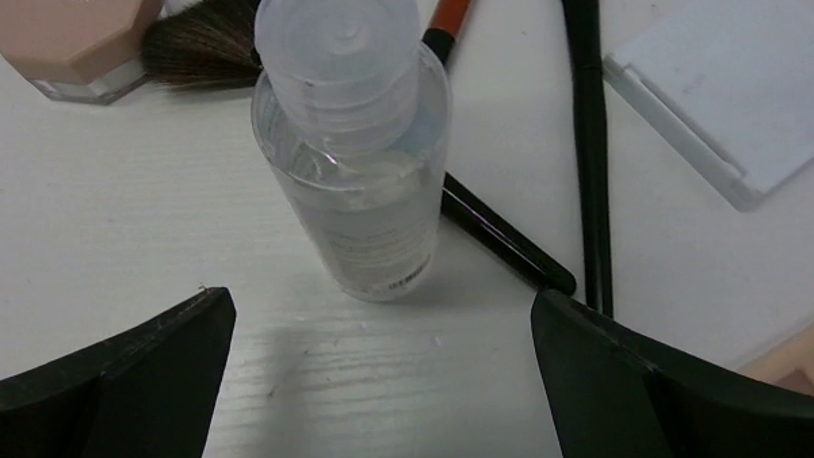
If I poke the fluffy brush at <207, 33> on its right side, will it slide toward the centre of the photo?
no
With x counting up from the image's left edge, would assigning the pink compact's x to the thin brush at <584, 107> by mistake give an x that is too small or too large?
too small
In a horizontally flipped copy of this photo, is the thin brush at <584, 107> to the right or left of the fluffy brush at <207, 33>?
left
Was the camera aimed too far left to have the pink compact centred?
no
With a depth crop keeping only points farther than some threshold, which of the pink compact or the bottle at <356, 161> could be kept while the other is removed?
the pink compact
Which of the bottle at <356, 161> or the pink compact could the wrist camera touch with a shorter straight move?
the bottle
